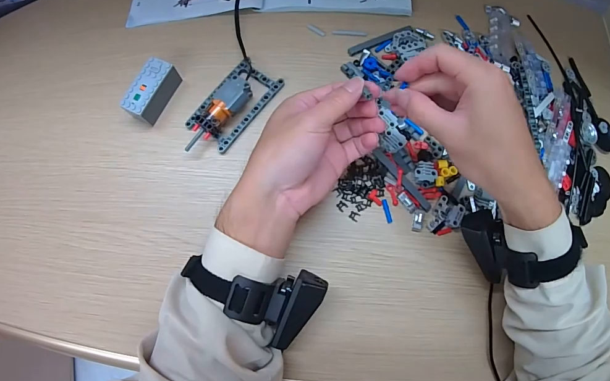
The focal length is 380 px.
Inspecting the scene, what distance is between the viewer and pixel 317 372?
34.8 cm

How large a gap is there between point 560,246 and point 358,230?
0.640ft

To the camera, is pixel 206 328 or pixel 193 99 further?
pixel 193 99

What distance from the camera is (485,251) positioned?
1.007ft

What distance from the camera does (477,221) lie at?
1.014 feet

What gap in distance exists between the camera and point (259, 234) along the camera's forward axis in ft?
0.935

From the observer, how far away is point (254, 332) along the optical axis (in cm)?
29.4

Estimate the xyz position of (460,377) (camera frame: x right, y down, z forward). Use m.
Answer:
(0.169, 0.196, 0.346)

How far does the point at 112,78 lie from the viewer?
16.05 inches

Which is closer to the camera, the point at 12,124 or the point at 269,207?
the point at 269,207

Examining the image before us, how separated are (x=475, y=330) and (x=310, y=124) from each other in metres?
0.271

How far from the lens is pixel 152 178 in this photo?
1.259 feet

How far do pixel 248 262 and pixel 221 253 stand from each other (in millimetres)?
24

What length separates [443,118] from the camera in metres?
0.252

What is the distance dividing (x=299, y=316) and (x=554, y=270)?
0.702ft

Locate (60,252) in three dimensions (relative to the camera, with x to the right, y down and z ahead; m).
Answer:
(-0.280, 0.061, 0.366)

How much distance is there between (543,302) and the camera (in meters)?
0.254

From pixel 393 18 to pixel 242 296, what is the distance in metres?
0.359

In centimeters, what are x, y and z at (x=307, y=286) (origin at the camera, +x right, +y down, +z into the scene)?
(0.2, 7.8, 30.2)

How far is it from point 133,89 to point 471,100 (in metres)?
0.318
